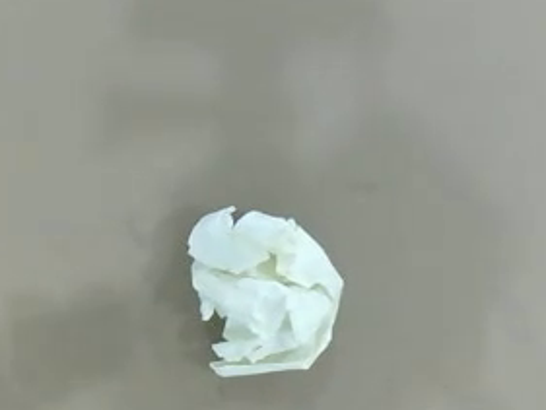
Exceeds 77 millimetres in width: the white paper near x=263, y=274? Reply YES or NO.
NO
